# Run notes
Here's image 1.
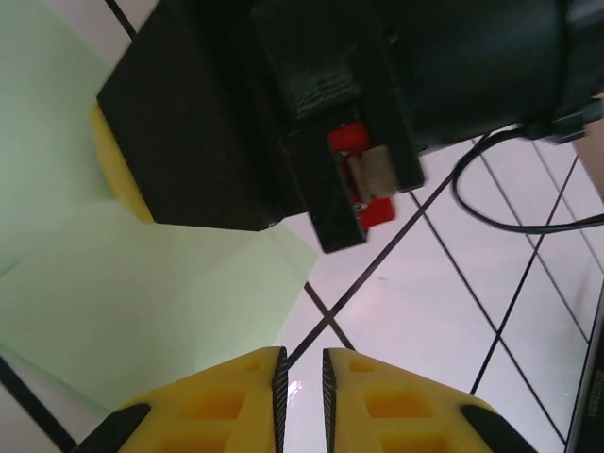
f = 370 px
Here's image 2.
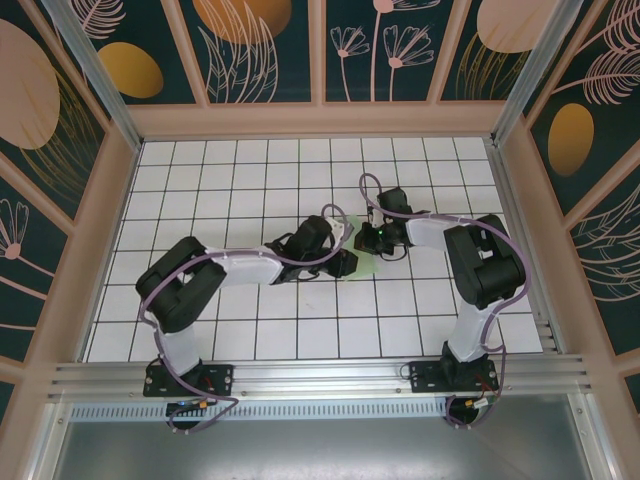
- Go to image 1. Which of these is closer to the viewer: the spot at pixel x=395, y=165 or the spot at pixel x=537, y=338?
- The spot at pixel x=395, y=165.
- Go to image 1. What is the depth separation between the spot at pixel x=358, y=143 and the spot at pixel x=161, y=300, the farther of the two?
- 69 mm.
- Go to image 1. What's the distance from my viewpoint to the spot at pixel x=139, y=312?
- 129 mm.
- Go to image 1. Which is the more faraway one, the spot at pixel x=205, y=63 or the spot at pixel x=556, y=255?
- The spot at pixel x=556, y=255.
